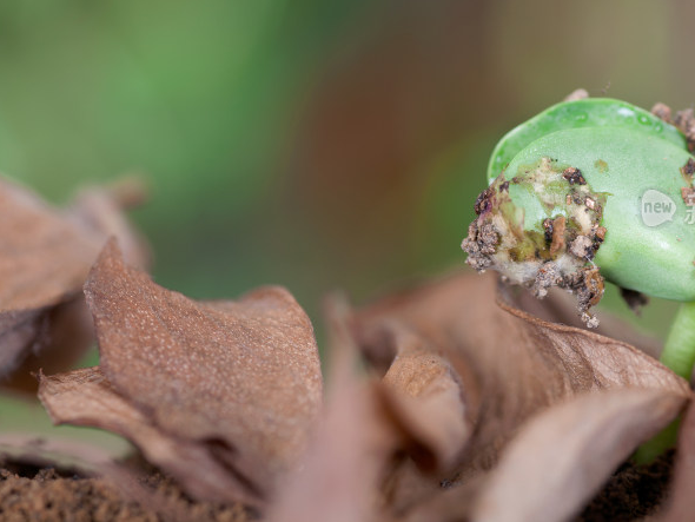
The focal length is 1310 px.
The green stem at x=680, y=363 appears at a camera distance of 10.1 cm.
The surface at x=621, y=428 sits 8.5 cm from the camera.
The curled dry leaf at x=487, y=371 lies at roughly 10.5 cm from the camera.
